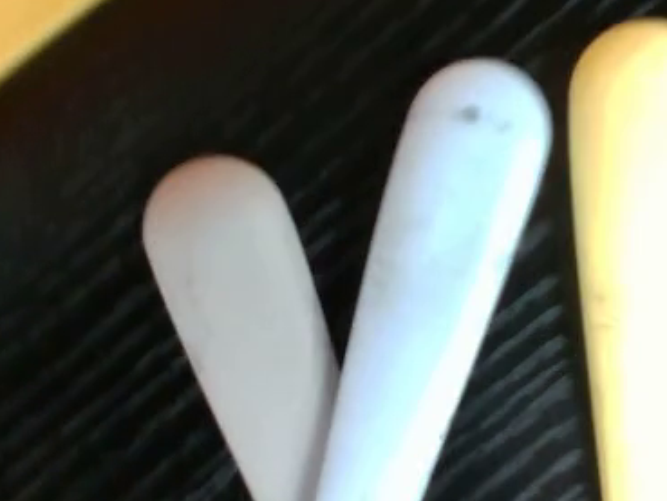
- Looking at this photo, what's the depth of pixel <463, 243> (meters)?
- About 0.167 m.
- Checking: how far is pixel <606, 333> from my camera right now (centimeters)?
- About 18.0 cm.
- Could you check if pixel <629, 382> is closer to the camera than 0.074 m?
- No.
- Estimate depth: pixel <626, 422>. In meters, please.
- About 0.181 m.
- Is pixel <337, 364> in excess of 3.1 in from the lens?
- Yes.
